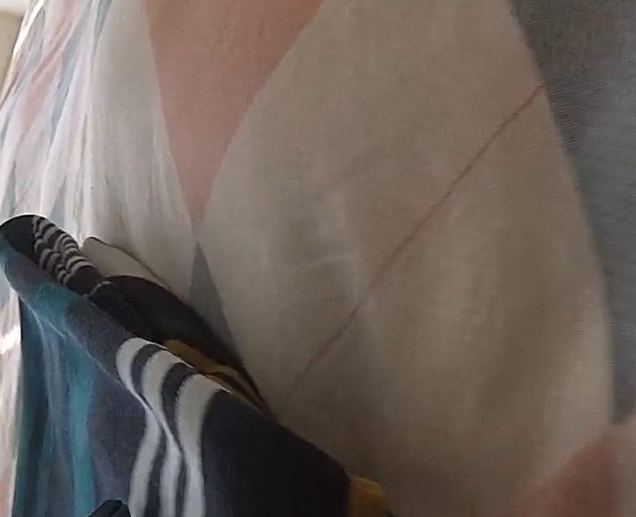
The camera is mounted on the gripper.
what depth is the point at (x=222, y=315) at
[millimeters] No need to be exact.
=> approx. 166 mm
Give me the depth of the point at (x=274, y=376). [millimeters] No need to be exact.
=> approx. 150 mm
What is the depth value of the point at (x=525, y=50), in millimeters? No need to be exact.
=> approx. 110 mm
